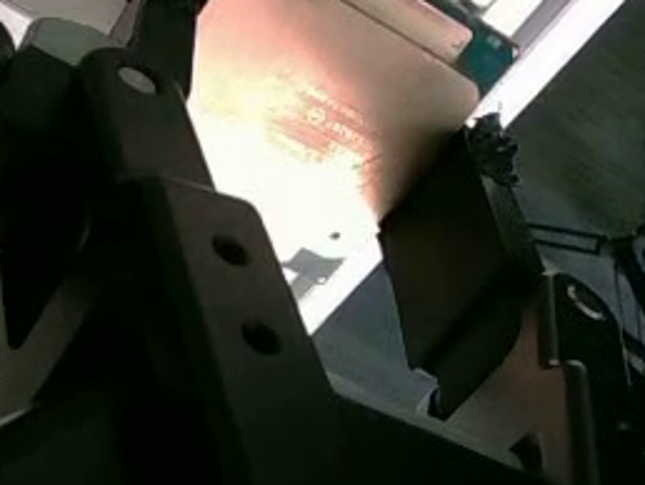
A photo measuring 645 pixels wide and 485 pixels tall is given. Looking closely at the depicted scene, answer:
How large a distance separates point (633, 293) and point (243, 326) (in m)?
1.337

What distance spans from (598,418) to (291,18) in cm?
6.8

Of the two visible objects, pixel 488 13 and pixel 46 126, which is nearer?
pixel 46 126

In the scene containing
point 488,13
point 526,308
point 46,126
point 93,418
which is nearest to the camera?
point 93,418

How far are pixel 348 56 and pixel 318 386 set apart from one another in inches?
2.80

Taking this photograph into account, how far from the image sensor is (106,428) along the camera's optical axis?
0.246ft

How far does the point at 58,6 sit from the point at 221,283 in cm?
26.4

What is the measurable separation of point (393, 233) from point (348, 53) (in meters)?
0.031

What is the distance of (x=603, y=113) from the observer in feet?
4.440

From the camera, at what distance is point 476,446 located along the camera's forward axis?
0.095 m

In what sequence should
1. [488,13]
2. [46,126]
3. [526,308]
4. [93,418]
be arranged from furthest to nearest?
[488,13] > [526,308] > [46,126] > [93,418]

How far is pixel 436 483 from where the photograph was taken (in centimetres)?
8.6

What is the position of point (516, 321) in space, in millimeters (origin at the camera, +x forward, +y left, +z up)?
(126, -24, -10)

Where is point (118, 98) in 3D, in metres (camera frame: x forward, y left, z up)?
(0.101, 0.021, 0.015)

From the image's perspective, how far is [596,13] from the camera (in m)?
0.339

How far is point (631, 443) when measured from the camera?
0.315ft

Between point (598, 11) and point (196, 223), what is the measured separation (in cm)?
28.3

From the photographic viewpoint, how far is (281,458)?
0.070m

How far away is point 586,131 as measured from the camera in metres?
1.370

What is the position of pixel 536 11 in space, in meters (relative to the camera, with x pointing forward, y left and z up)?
(0.339, -0.072, 0.079)

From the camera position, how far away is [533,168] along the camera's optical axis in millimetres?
1405

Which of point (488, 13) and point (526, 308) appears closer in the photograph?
point (526, 308)
